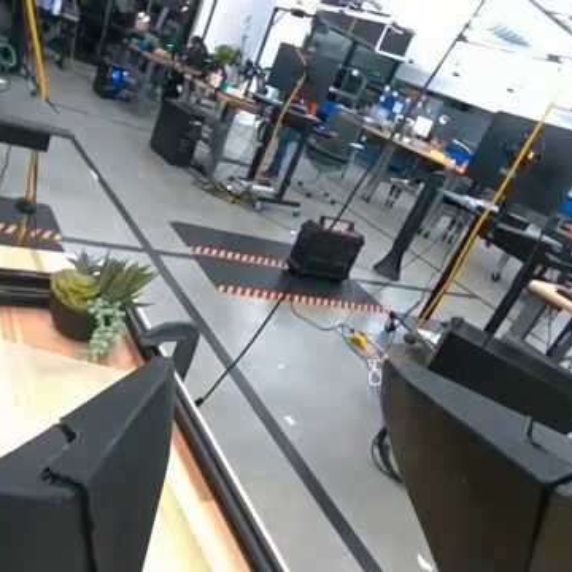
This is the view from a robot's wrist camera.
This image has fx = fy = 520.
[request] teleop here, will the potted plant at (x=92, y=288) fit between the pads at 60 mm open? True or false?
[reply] False
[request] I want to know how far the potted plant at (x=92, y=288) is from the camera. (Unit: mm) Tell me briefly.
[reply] In camera coordinates, the potted plant at (x=92, y=288) has a depth of 693 mm.
